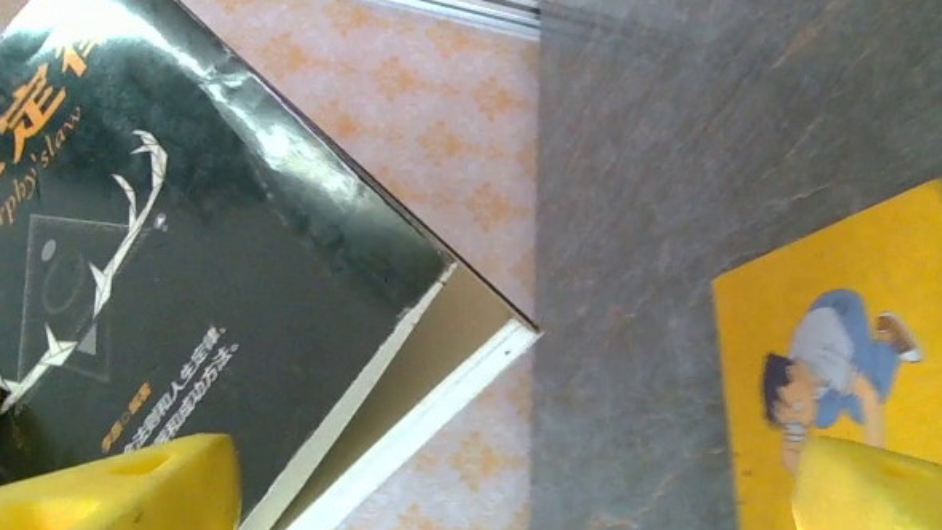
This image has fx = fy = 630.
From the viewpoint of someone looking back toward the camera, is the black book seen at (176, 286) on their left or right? Right
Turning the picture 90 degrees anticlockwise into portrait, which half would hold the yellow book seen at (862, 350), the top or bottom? Top
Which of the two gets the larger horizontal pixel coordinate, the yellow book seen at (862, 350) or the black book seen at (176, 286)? The yellow book
